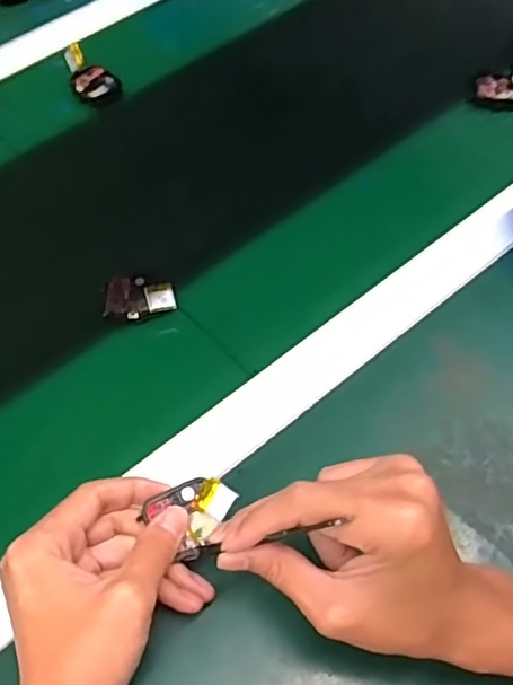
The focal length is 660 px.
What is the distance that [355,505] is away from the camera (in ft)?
0.927

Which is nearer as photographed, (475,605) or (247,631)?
(475,605)

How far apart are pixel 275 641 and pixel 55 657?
12.2cm

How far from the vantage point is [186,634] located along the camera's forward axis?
34.5cm

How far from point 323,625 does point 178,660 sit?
0.094 meters

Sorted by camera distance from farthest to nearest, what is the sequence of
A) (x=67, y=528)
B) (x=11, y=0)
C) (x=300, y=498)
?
(x=11, y=0) > (x=67, y=528) > (x=300, y=498)

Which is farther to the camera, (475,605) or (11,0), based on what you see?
(11,0)

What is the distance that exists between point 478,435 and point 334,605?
0.185 metres

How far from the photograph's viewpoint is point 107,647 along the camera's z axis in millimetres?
287

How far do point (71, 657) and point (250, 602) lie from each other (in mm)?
108

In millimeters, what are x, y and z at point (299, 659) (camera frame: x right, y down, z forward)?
(23, 173, 345)

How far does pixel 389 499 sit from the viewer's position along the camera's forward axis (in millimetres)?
289

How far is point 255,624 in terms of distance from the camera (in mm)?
351

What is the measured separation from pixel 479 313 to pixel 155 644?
0.320 metres

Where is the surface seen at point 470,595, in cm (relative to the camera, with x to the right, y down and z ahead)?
(10.1, 12.0, 30.8)

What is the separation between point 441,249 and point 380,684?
369mm

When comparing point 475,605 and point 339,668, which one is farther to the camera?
point 339,668

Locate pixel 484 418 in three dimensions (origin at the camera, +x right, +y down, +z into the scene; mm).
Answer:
(149, 51, 443)

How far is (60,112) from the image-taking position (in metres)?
0.608

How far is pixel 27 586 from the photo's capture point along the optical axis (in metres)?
0.299

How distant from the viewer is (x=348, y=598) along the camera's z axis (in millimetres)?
294

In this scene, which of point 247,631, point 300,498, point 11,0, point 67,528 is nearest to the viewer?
point 300,498

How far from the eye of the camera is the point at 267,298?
0.511 metres
